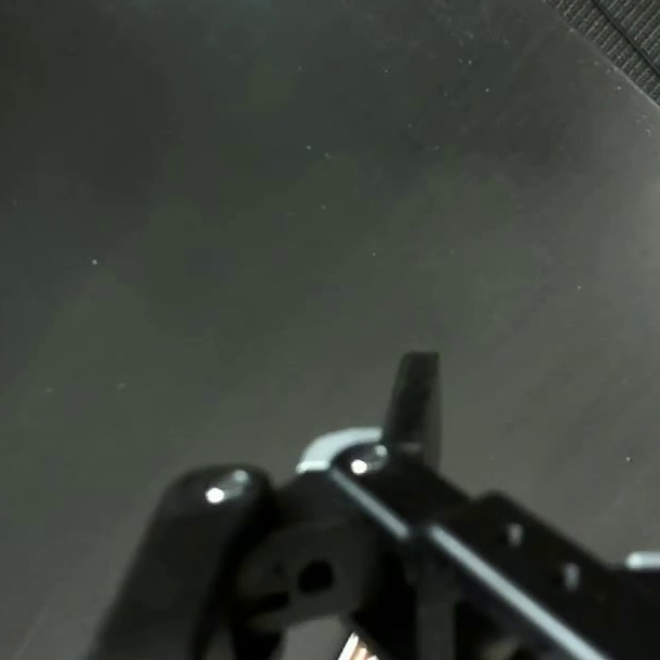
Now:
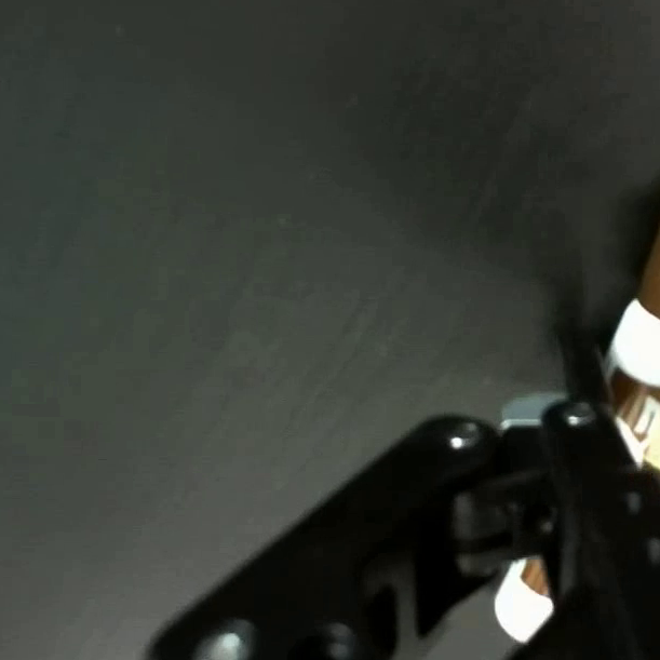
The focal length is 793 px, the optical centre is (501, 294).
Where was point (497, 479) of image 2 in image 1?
on the gripper
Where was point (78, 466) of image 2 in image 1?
[113, 602]
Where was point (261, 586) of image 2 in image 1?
on the gripper
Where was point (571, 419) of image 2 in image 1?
on the gripper
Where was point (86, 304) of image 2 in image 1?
[135, 530]
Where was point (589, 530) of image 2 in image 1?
on the gripper
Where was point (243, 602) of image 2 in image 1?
on the gripper
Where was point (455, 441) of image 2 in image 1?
on the gripper
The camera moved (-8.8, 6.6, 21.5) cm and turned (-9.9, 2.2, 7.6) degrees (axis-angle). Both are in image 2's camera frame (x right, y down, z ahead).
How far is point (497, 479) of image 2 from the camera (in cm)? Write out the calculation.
In image 1: it moves with the camera, so can't triangulate
Depth ≈ 11.8 cm
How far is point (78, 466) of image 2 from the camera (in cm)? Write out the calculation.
In image 1: (113, 602)
Lens distortion: small
With the camera's turn undone = (113, 602) rotated by (9.9, -2.2, -7.6) degrees = (131, 505)
Disparity in x = 131 - 78 = 53 px
Pixels from centre = 131 - 501 = -370 px
Depth = (focal length × move right - pixels from centre × move ahead) / disparity = (793 × (-8.8) - (-370) × 21.5) / 53 = (-6978.4 - (-7955)) / 53 = 976.6 / 53 = 18.4 cm
